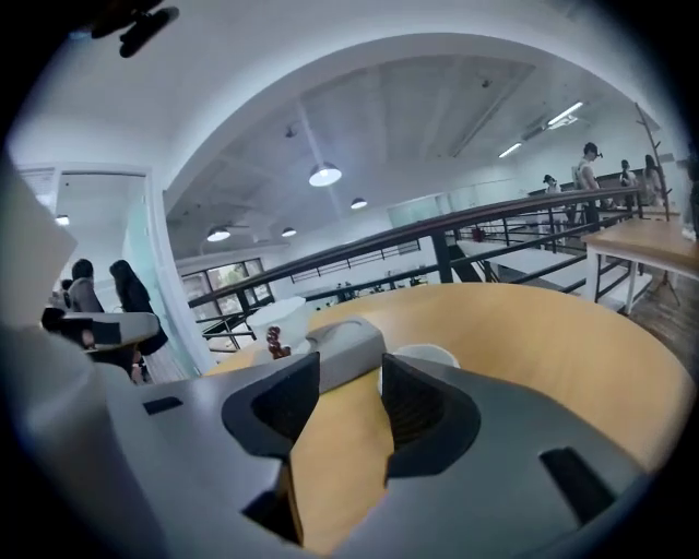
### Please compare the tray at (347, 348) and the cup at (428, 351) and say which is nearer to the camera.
The cup

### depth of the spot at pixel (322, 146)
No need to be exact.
Roughly 3.10 meters

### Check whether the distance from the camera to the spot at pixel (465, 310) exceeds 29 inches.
Nope

